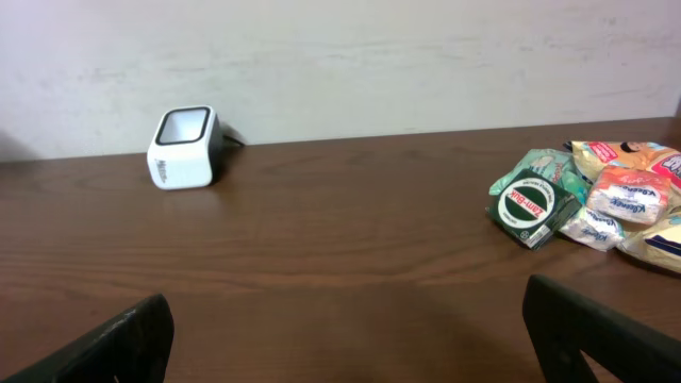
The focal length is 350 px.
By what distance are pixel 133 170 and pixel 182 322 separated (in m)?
0.373

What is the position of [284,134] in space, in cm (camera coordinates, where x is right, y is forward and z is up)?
(-9.4, 61.4, 9.9)

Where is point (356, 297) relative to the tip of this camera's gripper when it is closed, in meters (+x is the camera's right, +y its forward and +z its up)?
(0.018, 0.214, -0.061)

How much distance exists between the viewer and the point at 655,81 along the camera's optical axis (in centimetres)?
54.8

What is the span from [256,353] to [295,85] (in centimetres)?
42.4

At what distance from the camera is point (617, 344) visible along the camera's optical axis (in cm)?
6.3

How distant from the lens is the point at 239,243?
1.275 ft

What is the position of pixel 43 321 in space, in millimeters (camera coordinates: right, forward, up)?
(-269, 312, -120)

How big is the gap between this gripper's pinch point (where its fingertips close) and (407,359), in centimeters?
19.1

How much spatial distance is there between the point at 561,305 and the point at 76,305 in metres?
0.398

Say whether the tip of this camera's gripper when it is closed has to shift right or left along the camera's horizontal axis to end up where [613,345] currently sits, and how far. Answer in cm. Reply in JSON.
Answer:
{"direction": "right", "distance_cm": 5.2}

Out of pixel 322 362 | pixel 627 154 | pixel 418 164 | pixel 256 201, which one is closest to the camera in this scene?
pixel 322 362

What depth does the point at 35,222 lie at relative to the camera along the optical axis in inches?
18.07

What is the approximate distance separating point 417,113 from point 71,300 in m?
0.525

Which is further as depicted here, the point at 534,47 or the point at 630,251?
the point at 534,47

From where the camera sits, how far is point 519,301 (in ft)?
0.954

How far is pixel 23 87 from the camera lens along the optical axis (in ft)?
1.926

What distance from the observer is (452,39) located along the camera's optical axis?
0.523 metres

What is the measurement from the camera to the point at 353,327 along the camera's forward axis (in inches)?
11.10

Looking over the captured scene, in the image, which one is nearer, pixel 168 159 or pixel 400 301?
pixel 400 301

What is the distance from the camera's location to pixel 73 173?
22.96 inches

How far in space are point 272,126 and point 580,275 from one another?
1.590 feet

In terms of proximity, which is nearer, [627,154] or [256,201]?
[627,154]

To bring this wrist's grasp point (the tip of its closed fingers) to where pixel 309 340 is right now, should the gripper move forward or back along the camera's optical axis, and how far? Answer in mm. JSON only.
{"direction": "forward", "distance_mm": 180}

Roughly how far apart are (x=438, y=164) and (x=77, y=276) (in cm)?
46.6

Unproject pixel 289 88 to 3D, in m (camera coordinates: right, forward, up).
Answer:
(-0.079, 0.570, 0.167)

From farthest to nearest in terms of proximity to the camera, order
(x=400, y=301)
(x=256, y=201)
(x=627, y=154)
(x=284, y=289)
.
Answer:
1. (x=256, y=201)
2. (x=627, y=154)
3. (x=284, y=289)
4. (x=400, y=301)
